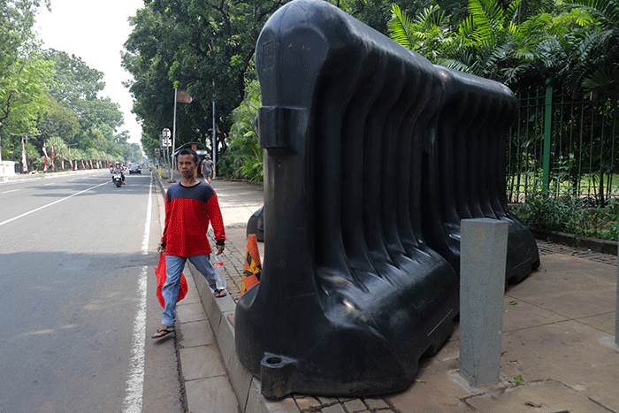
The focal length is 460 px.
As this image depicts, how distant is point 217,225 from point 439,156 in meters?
2.34

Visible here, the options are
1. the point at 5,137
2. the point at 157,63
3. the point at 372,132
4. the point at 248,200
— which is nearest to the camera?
the point at 372,132

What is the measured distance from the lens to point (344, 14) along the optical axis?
2934mm

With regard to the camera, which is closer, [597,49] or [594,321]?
[594,321]

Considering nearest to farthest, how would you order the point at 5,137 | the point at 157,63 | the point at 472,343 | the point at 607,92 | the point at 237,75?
the point at 472,343
the point at 607,92
the point at 237,75
the point at 157,63
the point at 5,137

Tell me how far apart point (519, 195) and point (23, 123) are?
183 ft

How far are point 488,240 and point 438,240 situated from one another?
1.75 metres

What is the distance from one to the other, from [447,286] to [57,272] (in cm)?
561

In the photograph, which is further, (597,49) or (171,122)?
(171,122)

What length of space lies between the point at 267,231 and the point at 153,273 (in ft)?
14.6

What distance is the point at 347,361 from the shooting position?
272 centimetres

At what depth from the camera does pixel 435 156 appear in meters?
4.42

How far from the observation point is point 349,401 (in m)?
2.71

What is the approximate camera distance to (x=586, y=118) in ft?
28.4

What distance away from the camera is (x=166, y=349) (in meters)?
4.14

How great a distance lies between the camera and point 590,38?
767cm

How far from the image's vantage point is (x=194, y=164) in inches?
174

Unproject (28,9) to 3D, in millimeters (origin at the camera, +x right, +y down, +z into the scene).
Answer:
(-25934, -18215, 42875)

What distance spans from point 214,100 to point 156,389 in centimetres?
2229

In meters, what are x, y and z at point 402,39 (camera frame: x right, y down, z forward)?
(2.32, -4.16, 11.55)

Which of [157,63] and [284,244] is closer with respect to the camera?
[284,244]

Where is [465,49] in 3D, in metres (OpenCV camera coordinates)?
(3.38, -3.41, 10.06)

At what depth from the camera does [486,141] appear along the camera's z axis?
569 centimetres
